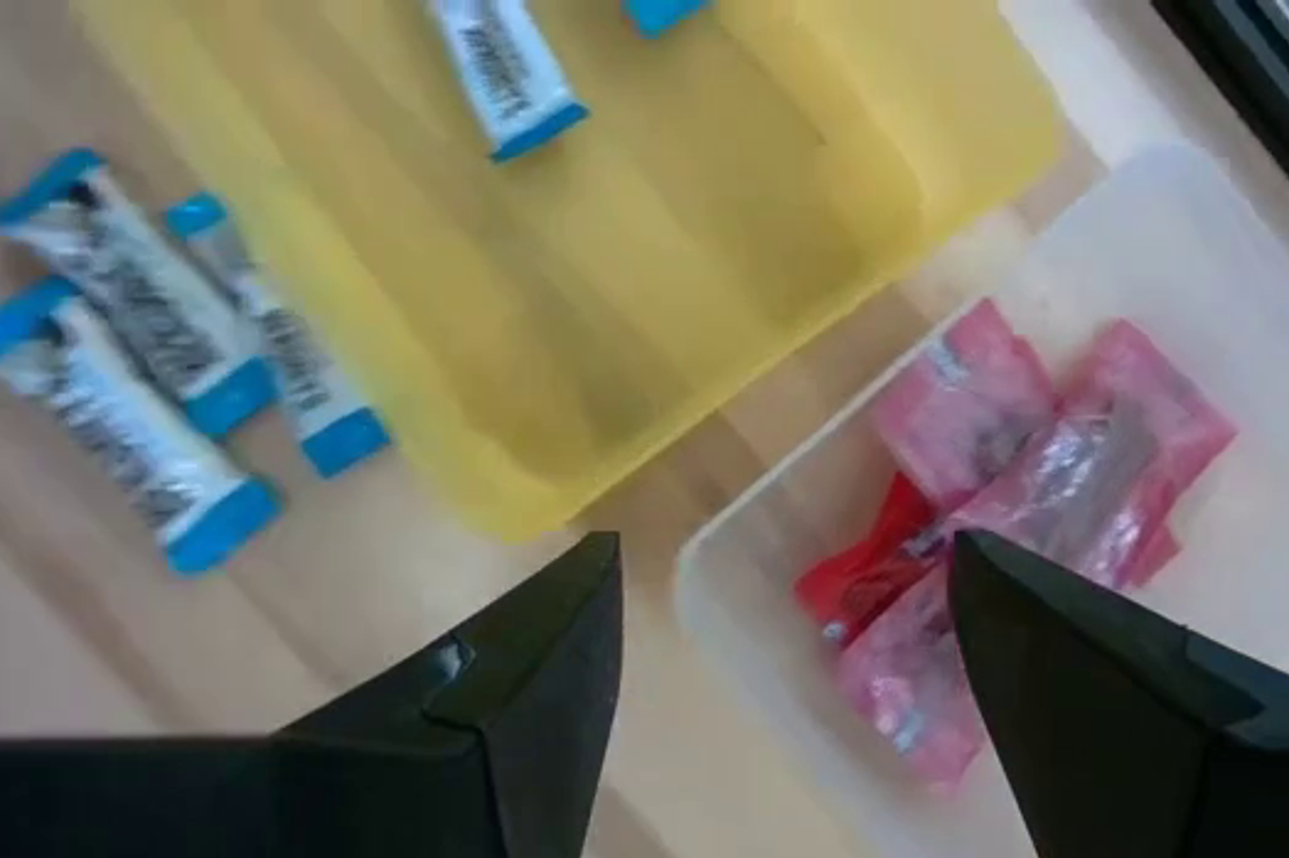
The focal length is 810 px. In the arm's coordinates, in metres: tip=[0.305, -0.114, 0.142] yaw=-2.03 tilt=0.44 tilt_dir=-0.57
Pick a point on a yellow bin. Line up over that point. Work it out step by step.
Yellow bin: at (554, 296)
Where the gripper would land: (739, 531)
Offset right in the image: about -0.060 m
Offset up in the image: about 0.073 m
Image right, in the arm's axes = (cos(yaw), sin(yaw)) = (cos(-2.03), sin(-2.03)) = (-0.443, -0.896)
Image up, in the arm's axes = (-sin(yaw), cos(yaw)) = (0.896, -0.443)
Move = offset right * image right + offset up * image up = -0.060 * (-0.443, -0.896) + 0.073 * (0.896, -0.443) = (0.092, 0.021) m
New position = tip + move = (0.305, -0.114) + (0.092, 0.021) = (0.397, -0.093) m
Distance to move = sqrt(0.092^2 + 0.021^2) = 0.094 m
Lined up before the move (within 0.02 m)? 0.094 >= 0.02, so no
